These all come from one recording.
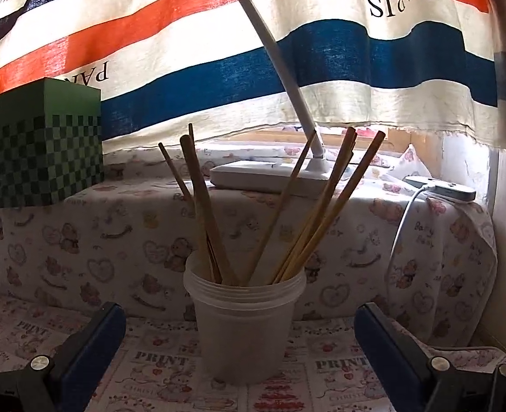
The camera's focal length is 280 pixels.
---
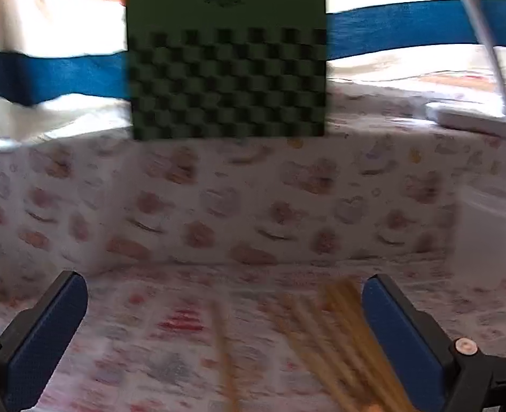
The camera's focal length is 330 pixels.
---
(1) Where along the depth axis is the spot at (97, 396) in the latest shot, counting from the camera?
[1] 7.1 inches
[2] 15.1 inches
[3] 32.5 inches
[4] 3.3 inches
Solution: [1]
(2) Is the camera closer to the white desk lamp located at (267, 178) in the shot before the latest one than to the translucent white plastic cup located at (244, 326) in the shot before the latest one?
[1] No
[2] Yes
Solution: [1]
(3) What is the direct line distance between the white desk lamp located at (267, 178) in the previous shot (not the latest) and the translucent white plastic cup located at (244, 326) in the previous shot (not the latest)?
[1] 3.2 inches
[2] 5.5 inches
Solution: [2]
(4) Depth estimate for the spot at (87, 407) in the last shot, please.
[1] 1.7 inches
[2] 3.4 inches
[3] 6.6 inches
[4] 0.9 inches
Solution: [3]
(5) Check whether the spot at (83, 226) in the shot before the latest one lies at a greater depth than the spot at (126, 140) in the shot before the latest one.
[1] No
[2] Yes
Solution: [1]
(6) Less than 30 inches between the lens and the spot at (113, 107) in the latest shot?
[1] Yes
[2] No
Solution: [1]
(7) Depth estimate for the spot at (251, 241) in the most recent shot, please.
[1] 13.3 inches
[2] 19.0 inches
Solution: [1]
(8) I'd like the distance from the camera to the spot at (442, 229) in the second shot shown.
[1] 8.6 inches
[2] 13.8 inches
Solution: [2]
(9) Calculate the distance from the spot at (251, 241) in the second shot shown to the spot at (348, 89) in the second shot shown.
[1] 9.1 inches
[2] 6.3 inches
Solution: [1]
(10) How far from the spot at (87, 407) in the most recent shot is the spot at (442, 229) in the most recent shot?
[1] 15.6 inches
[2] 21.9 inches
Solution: [1]
